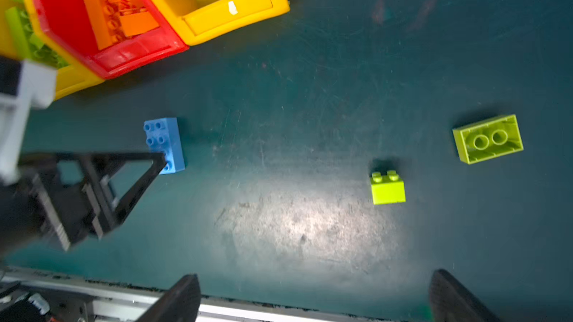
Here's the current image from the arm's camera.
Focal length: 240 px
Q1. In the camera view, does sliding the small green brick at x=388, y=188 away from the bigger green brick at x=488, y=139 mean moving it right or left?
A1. left

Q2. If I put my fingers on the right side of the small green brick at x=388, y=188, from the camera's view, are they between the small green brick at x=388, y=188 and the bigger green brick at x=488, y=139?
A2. yes

